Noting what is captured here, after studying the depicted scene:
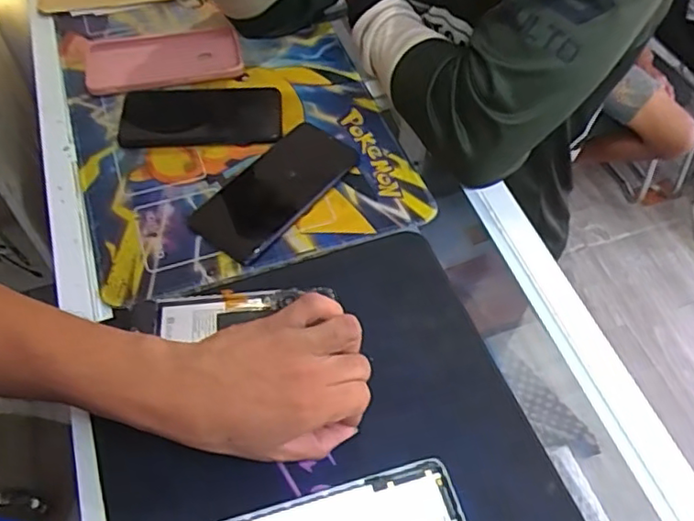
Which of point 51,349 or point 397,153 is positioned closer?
point 51,349

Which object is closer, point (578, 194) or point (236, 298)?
point (236, 298)

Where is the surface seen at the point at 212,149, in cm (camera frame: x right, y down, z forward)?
(-12.6, -10.4, 57.1)

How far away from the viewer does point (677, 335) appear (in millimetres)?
1787

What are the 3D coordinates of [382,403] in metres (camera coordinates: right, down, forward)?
(0.026, 0.105, 0.451)

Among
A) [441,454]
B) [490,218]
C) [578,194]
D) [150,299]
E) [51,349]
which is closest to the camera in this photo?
[51,349]

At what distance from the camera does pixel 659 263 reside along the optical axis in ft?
6.24

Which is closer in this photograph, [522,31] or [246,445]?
[246,445]

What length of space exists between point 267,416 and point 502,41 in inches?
13.95

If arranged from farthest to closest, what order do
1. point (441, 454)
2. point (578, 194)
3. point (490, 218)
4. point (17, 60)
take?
point (578, 194), point (17, 60), point (490, 218), point (441, 454)

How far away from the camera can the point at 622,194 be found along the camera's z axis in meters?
2.02

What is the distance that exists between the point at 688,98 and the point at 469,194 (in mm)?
1545

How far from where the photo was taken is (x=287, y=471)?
0.41m

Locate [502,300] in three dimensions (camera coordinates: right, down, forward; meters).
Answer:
(0.247, 0.063, 0.971)

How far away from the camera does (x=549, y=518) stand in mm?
413

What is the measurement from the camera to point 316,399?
0.37m

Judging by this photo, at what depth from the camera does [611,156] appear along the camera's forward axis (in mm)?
1741

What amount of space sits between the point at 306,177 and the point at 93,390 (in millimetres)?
273

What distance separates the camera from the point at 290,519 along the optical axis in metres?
0.40

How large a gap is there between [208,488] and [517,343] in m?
1.32

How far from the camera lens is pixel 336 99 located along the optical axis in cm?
62.8

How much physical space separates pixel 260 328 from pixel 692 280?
1862mm

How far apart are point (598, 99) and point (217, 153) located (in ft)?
1.30
